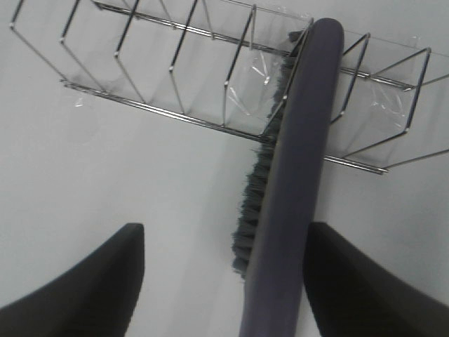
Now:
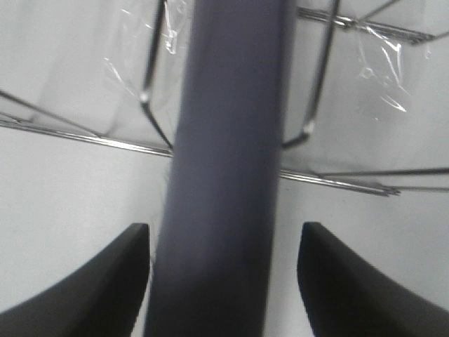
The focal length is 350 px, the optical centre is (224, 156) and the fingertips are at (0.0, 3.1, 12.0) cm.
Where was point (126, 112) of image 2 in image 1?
[237, 115]
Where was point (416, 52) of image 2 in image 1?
[405, 95]
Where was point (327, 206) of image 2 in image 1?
[346, 177]
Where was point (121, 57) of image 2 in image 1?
[238, 85]
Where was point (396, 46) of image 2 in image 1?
[393, 91]
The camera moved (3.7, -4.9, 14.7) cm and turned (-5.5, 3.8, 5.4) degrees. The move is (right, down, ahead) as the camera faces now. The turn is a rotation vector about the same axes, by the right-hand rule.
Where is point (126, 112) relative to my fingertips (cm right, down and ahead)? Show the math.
Match in image 1: (237, 115)
Lens distortion: small
With the camera's turn undone = (237, 115) rotated by (5.5, -3.8, -5.4) degrees = (208, 81)
Disparity in x = 208 - 126 = 82 px
Pixels from centre = 208 - 224 = -16 px
Depth = (focal length * move right - pixels from centre * move ahead) / disparity = (350 * 3.7 - (-16) * 14.7) / 82 = (1295 - (-235.2)) / 82 = 1530.2 / 82 = 18.7 cm
Right of the camera = (x - centre x) * depth / focal length = (126 - 224) * 18.7 / 350 = -5.2 cm
Down from the camera = (y - centre y) * depth / focal length = (112 - 156) * 18.7 / 350 = -2.4 cm
Offset = (right, down, depth) - fingertips = (-5.2, -2.4, 18.7) - (0.0, 3.1, 12.0) = (-5.2, -5.5, 6.7) cm
Would the fingertips close on that exact spot? no
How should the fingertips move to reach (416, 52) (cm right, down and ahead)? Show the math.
Match in image 1: (405, 95)
Lens distortion: small
With the camera's turn undone = (405, 95) rotated by (5.5, -3.8, -5.4) degrees = (372, 46)
Disparity in x = 372 - 416 = -44 px
Pixels from centre = 372 - 224 = 148 px
Depth = (focal length * move right - pixels from centre * move ahead) / disparity = (350 * 3.7 - 148 * 14.7) / (-44) = (1295 - 2175.6) / (-44) = -880.6 / (-44) = 20.0 cm
Right of the camera ≈ 10.8 cm
Down from the camera ≈ -5.9 cm
Offset = (right, down, depth) - fingertips = (10.8, -5.9, 20.0) - (0.0, 3.1, 12.0) = (10.8, -9.0, 8.0) cm
Would the fingertips close on that exact spot? no
